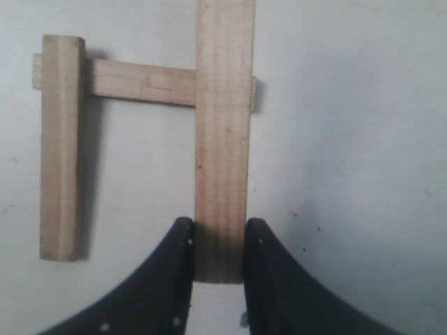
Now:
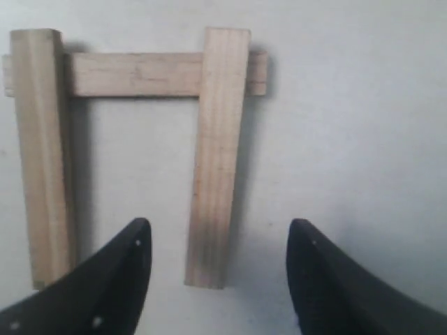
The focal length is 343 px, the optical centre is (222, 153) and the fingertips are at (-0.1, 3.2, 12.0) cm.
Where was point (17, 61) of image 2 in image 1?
[47, 61]
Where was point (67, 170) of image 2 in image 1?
[79, 156]
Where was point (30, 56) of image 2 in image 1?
[58, 58]
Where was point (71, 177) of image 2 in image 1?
[82, 161]
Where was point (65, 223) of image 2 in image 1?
[74, 202]
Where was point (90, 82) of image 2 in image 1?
[106, 84]
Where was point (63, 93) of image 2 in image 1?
[82, 91]
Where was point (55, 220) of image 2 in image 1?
[66, 198]
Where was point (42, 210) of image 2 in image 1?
[55, 189]
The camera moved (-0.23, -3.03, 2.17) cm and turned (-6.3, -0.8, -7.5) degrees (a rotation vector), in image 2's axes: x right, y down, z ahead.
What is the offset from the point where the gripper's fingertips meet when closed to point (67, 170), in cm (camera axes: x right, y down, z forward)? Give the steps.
Same point in image 1: (79, 156)
Lens distortion: small
Corrected for the turn = (79, 156) rotated by (6.3, 0.8, 7.5) degrees = (87, 100)
Shift in y = 100 - 170 = -70 px
Pixels from centre = 100 - 153 = -53 px
Depth = (focal length * move down - pixels from centre * move ahead) / shift = (343 * (-3.03) - (-53) * 2.17) / (-70) = (-1039.29 - (-115.01)) / (-70) = -924.28 / (-70) = 13.2 cm
Right of the camera = (x - centre x) * depth / focal length = (67 - 222) * 13.2 / 343 = -6.0 cm
Down from the camera = (y - centre y) * depth / focal length = (170 - 153) * 13.2 / 343 = 0.7 cm
From the fingertips = (right, down, depth) - fingertips = (-6.0, 0.7, 13.2) - (-0.1, 3.2, 12.0) = (-5.9, -2.5, 1.2) cm
Between the fingers? no
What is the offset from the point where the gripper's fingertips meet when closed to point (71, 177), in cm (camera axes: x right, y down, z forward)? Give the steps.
Same point in image 1: (82, 161)
Lens distortion: small
Corrected for the turn = (82, 161) rotated by (6.3, 0.8, 7.5) degrees = (89, 105)
Shift in y = 105 - 177 = -72 px
Pixels from centre = 105 - 153 = -48 px
Depth = (focal length * move down - pixels from centre * move ahead) / shift = (343 * (-3.03) - (-48) * 2.17) / (-72) = (-1039.29 - (-104.16)) / (-72) = -935.13 / (-72) = 13.0 cm
Right of the camera = (x - centre x) * depth / focal length = (71 - 222) * 13.0 / 343 = -5.7 cm
Down from the camera = (y - centre y) * depth / focal length = (177 - 153) * 13.0 / 343 = 0.9 cm
From the fingertips = (right, down, depth) - fingertips = (-5.7, 0.9, 13.0) - (-0.1, 3.2, 12.0) = (-5.6, -2.3, 1.0) cm
Between the fingers? no
